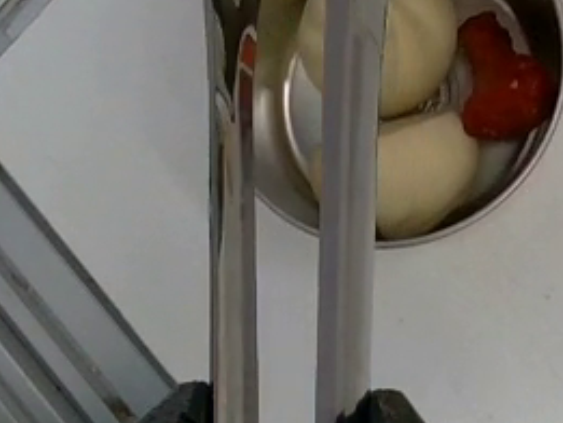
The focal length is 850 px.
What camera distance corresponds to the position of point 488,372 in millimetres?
323

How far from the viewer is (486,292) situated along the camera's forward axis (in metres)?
0.324

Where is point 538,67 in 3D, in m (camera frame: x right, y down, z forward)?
(0.081, -0.045, 0.270)

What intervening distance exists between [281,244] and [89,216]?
8.7 cm

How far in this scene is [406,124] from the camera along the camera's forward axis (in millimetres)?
284

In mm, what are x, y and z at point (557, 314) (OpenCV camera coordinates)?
(106, 39, 316)

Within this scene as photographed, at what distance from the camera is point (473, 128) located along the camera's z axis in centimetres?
28.2

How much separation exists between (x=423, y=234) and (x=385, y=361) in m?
0.075

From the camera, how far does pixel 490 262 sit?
32.4 centimetres

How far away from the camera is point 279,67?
0.328 meters

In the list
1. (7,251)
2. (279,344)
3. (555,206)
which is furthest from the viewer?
(7,251)

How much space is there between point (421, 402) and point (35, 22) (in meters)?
0.233

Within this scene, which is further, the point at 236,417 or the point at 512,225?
the point at 512,225

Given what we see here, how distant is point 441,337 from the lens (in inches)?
12.94

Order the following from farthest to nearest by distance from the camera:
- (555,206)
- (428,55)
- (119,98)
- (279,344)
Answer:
(119,98) > (279,344) > (555,206) > (428,55)

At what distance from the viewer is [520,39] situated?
0.301 m

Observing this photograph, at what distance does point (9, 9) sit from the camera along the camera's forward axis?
1.345 ft

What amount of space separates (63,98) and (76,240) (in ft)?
0.203

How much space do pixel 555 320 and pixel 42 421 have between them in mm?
232

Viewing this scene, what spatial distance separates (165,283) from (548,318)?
0.158m

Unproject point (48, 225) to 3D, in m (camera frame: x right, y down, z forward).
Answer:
(-0.107, 0.007, 0.396)

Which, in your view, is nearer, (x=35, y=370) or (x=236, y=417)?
(x=236, y=417)

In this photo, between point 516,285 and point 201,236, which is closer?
point 516,285
